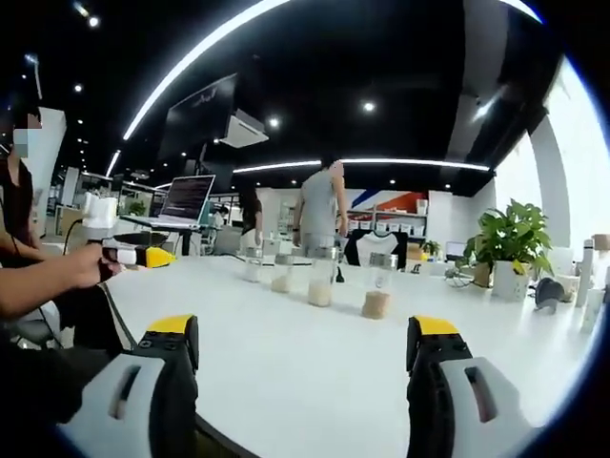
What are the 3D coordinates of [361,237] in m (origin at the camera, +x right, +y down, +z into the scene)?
(0.419, 0.060, 1.393)

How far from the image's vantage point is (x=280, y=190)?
19.928 feet

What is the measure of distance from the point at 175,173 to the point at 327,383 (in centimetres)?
631.7

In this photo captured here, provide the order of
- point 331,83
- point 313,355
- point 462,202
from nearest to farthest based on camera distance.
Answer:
point 313,355 → point 331,83 → point 462,202

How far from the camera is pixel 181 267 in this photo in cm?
49.8

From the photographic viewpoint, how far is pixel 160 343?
6.4 centimetres

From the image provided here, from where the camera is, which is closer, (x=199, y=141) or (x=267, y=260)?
(x=199, y=141)

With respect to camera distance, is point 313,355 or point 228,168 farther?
point 228,168

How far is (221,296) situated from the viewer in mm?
354

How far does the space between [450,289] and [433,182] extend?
5.11 metres

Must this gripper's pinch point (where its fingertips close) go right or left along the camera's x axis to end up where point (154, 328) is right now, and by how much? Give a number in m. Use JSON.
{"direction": "left", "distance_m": 0.091}

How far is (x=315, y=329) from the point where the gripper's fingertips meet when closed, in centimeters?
17.3

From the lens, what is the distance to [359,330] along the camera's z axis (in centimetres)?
27.6

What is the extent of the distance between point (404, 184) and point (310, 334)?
5.59 meters

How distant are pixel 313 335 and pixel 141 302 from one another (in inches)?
10.48

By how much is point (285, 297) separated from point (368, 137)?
3832mm

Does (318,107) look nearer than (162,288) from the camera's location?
No

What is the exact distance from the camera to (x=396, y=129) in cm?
297.5

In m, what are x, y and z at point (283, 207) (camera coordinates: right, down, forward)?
(-0.574, -0.626, 5.939)

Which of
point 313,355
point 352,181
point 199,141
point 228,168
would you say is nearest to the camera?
point 313,355

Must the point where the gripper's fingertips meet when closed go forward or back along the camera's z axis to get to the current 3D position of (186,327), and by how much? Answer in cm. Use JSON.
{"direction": "back", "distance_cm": 4.1}

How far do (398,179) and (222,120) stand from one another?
532.1 centimetres

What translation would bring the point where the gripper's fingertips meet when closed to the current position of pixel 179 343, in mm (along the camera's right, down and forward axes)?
(-69, -1, -58)

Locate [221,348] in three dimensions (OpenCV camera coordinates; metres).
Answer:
(-0.090, 0.132, 0.180)

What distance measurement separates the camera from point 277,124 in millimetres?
2893

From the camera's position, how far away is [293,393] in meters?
0.13

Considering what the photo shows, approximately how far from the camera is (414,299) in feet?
1.55
